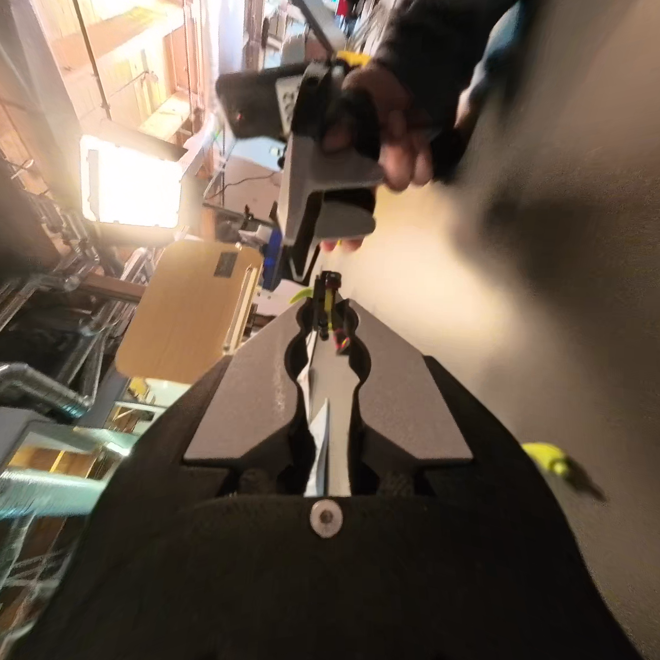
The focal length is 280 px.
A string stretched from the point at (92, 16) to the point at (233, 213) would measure 421 cm.
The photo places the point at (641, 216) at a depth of 9 cm.
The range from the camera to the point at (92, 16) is 301 cm.
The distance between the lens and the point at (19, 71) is 173 cm.
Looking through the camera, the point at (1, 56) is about 166 cm away.
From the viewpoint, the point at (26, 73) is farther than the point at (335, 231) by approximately 154 cm.
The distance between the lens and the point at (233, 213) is 102 cm.
